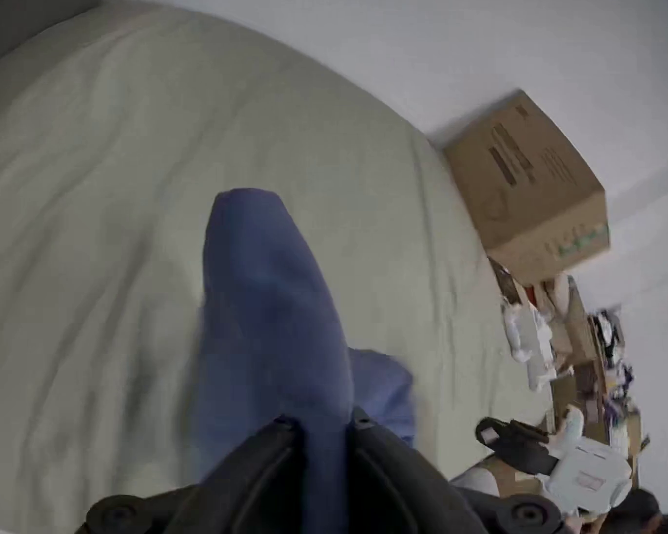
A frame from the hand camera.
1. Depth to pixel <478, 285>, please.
70.4 cm
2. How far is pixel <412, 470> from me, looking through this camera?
5.8 cm
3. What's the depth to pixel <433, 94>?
93.2 cm
